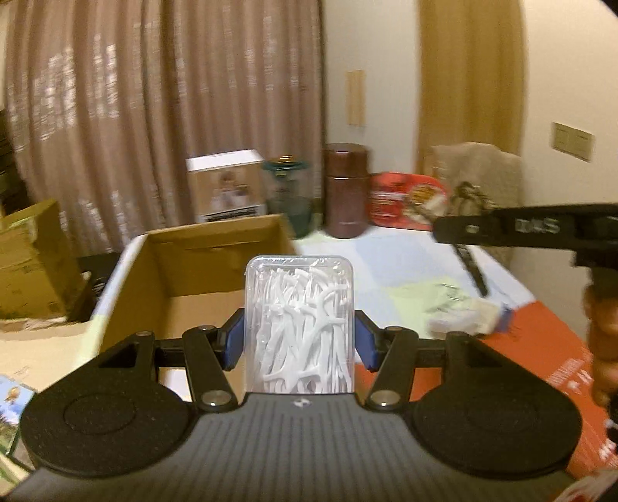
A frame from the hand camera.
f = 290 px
In this image, the depth of point x=266, y=42 is roughly 115cm.
Seen from the camera, point x=404, y=179 lies at a depth of 63cm.
Seen from the camera, point x=206, y=362 lies at a depth of 8cm.
Looking through the camera, point x=440, y=77 is about 62cm away.
The depth gap between point x=196, y=319 and the farther point x=149, y=37 is 54cm.
The estimated depth of point x=103, y=164 from the camera is 123cm.
The segment joining point x=196, y=319 and point x=206, y=362 has a length of 37cm.
